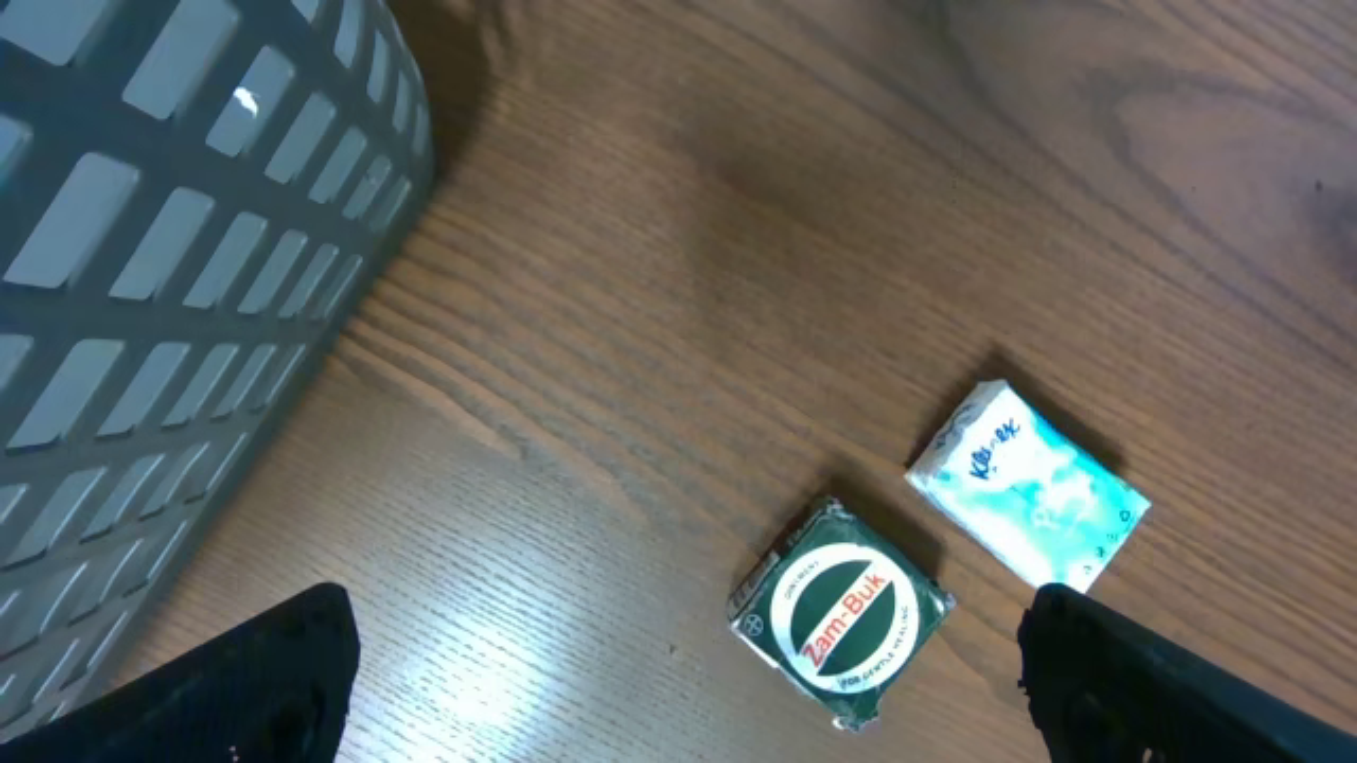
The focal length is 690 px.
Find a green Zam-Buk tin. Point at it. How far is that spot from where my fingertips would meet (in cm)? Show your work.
Where the fingertips would meet: at (676, 627), depth ≈ 9.5 cm
Green Zam-Buk tin: at (836, 611), depth ≈ 26.0 cm
Forward = object depth - fingertip depth = 26.0 - 9.5 = 16.5 cm
Right of the fingertips ≈ 5.9 cm
Down from the fingertips ≈ 5.3 cm
Straight-line distance = √(forward² + right² + down²) = √(16.5² + 5.9² + 5.3²) = 18.3 cm
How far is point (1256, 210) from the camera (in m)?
0.294
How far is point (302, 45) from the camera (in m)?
0.152
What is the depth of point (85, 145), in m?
0.114
